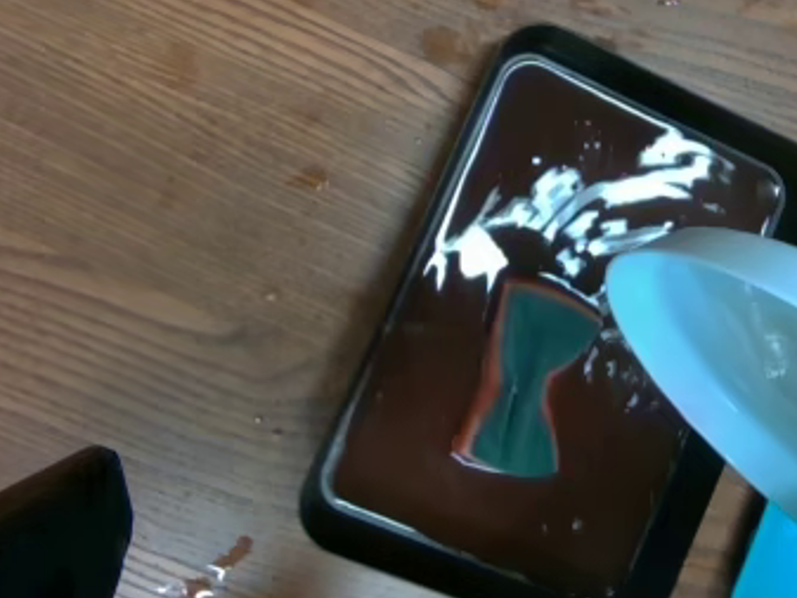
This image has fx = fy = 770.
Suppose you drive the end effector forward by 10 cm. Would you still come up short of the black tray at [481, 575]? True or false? true
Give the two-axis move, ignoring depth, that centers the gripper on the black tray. left 1 cm, down 27 cm
